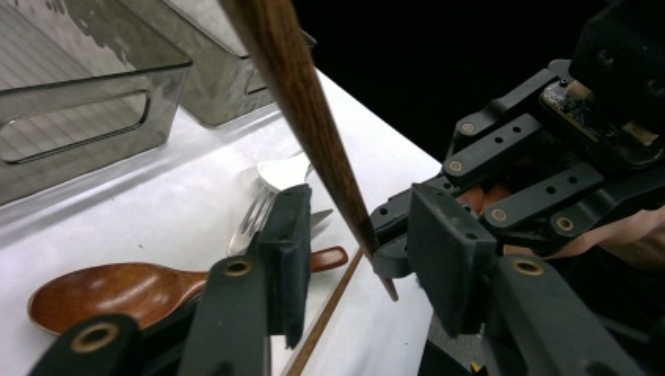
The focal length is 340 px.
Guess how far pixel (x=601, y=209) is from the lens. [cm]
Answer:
12.0 centimeters
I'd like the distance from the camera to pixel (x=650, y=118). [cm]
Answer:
12.1 centimeters
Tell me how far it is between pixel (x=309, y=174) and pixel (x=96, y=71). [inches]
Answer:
8.0 inches
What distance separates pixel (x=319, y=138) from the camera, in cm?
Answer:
6.1 centimeters
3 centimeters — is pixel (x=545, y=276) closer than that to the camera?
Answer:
no
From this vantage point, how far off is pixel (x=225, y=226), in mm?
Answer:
251 millimeters
